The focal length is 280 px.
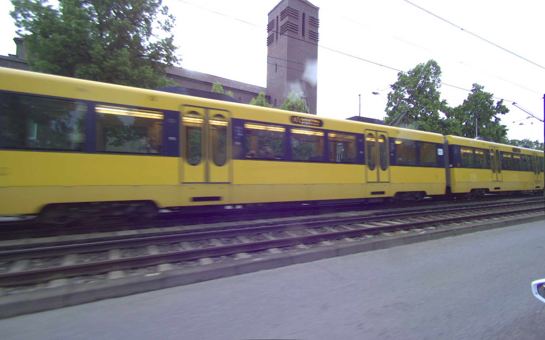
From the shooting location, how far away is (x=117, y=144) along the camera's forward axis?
6866 mm

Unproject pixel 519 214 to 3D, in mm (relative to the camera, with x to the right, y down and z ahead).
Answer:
(8774, 1457, 9993)

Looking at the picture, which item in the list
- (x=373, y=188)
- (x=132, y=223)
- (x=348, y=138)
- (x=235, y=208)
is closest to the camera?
(x=132, y=223)

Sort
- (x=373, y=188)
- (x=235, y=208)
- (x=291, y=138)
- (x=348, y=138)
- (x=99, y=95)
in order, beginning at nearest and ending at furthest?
(x=99, y=95)
(x=235, y=208)
(x=373, y=188)
(x=291, y=138)
(x=348, y=138)

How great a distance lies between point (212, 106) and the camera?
26.6ft

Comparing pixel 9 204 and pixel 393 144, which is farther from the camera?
pixel 393 144

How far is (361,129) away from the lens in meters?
11.3

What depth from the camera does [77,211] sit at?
21.0 ft

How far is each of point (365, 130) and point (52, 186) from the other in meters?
10.3

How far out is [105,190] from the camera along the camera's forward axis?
6.63 metres

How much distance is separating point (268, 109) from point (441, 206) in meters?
9.31

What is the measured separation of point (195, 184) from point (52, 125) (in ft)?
11.1

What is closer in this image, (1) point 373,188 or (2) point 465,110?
(1) point 373,188

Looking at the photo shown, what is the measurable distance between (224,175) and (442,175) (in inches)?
457

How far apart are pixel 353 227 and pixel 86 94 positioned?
7.70 m

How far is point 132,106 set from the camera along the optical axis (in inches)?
276

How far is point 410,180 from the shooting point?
1279 cm

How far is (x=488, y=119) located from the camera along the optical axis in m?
45.1

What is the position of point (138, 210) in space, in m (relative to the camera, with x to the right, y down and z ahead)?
(-3.50, 0.96, 7.18)

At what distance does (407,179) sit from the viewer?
41.8ft

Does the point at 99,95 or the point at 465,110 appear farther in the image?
the point at 465,110

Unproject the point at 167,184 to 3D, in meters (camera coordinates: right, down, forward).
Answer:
(-2.82, 0.31, 7.35)

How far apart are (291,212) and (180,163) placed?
4291 millimetres
